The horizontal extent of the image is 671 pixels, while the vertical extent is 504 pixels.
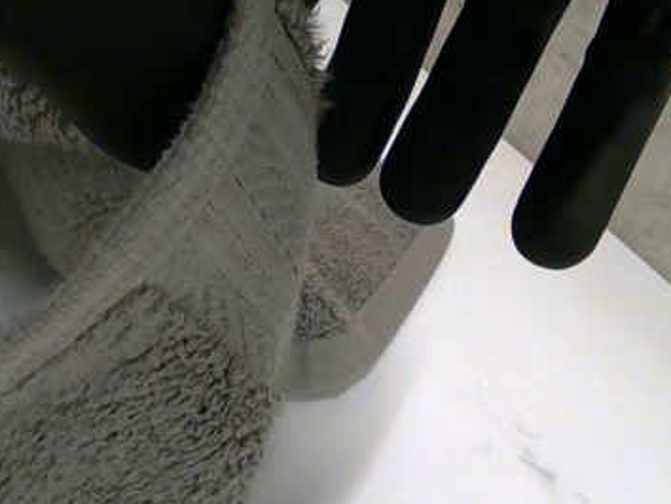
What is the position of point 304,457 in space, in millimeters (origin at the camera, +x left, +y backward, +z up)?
(10, -235, -64)

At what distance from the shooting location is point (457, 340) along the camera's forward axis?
0.341 metres

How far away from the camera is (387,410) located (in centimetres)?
27.5

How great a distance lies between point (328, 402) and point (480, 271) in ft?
0.583

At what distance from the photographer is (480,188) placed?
51.8cm

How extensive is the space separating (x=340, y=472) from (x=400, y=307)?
3.79 inches

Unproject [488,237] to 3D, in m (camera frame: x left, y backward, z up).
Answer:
(-0.092, -0.454, 0.009)

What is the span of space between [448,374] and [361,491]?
90 mm

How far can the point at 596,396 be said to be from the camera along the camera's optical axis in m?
0.384

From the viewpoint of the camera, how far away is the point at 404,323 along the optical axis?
12.77 inches

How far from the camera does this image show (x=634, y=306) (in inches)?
21.06

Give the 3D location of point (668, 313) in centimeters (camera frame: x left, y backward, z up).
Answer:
(-25.7, -57.8, -4.8)

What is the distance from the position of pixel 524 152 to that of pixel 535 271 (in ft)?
0.722

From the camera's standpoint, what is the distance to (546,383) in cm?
36.1

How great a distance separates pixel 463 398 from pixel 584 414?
89mm

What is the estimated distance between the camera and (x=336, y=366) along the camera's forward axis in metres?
0.271

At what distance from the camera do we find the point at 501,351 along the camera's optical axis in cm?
35.8
